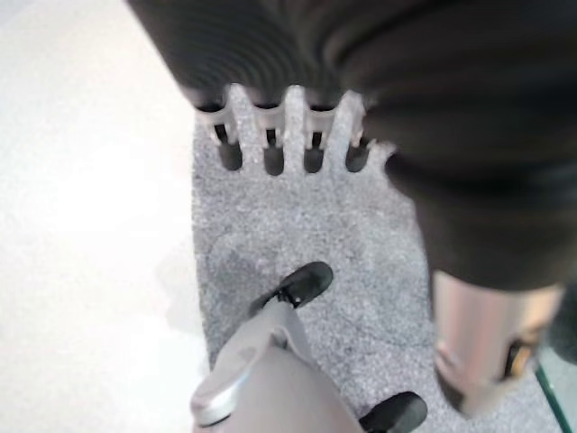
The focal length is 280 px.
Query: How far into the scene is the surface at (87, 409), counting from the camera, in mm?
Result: Approximately 585 mm
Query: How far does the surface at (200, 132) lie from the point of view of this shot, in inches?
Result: Approximately 25 in
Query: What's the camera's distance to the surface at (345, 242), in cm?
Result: Approximately 62 cm
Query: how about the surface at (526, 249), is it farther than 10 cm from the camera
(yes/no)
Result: No
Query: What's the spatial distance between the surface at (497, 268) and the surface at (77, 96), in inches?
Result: Approximately 34 in
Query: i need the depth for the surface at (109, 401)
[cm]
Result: Approximately 59 cm
